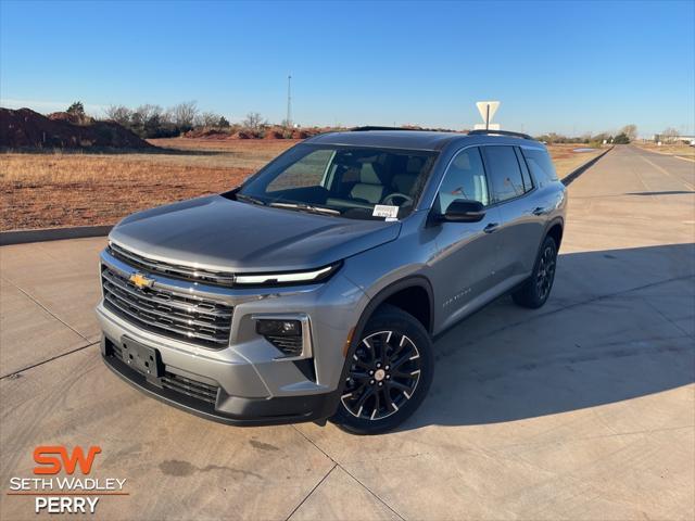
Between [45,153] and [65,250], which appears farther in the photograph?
[45,153]

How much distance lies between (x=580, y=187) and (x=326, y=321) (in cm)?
1940

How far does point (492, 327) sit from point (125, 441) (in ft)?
11.5

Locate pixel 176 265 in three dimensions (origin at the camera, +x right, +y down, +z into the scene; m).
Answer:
(-0.90, 0.03, 2.81)

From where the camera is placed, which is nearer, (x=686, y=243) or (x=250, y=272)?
(x=250, y=272)

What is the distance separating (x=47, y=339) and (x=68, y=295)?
1105 millimetres

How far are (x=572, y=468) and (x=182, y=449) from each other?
7.54ft

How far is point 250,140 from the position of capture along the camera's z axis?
71.1 metres

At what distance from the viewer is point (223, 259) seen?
8.94 ft

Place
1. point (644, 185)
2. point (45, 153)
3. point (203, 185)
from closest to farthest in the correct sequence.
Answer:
point (203, 185), point (644, 185), point (45, 153)

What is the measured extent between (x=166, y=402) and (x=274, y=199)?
174 centimetres

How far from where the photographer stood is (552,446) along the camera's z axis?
3373mm

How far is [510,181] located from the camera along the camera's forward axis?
496 cm

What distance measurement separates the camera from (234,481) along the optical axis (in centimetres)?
290

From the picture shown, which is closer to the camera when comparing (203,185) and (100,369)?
(100,369)

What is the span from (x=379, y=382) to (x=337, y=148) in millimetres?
2044

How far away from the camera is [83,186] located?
1454 centimetres

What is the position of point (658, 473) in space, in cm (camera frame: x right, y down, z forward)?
(182, 125, 315)

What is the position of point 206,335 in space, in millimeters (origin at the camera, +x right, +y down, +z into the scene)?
(-720, 386, 2748)

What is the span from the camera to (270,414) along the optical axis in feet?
9.15

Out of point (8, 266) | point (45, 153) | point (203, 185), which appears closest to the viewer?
point (8, 266)

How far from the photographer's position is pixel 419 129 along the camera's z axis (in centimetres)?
514

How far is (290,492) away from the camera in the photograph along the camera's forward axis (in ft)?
9.34
